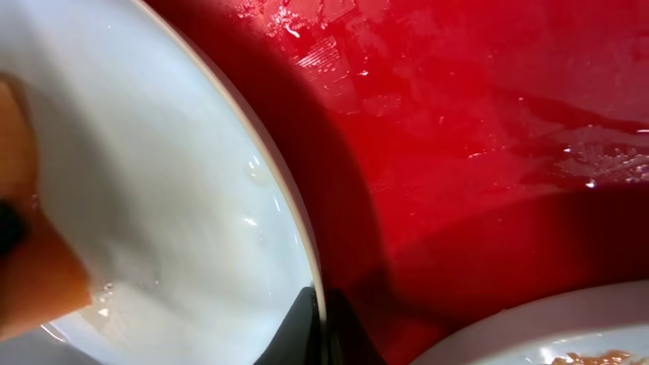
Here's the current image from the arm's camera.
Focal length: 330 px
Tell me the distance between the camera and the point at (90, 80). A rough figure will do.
9 centimetres

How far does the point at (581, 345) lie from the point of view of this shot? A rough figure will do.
8 centimetres

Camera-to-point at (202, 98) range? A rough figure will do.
8 centimetres

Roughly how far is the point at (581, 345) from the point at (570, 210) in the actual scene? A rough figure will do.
4 centimetres

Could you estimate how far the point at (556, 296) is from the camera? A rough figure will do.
8 centimetres

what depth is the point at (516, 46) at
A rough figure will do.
6 centimetres

